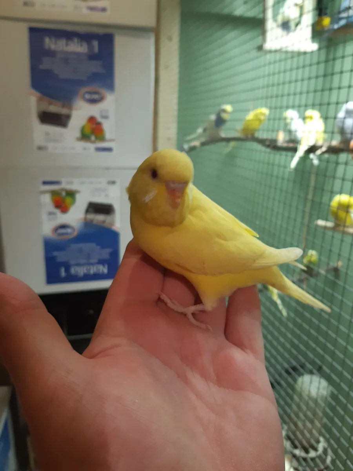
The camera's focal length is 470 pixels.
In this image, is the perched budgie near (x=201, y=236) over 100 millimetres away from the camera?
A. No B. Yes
B
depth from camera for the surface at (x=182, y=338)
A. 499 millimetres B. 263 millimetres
B
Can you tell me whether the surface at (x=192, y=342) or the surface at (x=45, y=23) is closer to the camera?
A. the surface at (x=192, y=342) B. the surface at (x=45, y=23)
A
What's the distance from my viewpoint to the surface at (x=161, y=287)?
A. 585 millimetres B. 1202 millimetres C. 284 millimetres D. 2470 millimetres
C
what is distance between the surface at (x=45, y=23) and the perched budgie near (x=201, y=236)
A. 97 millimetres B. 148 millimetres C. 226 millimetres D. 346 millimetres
C
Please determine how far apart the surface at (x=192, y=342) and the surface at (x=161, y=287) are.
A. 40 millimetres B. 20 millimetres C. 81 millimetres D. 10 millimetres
A
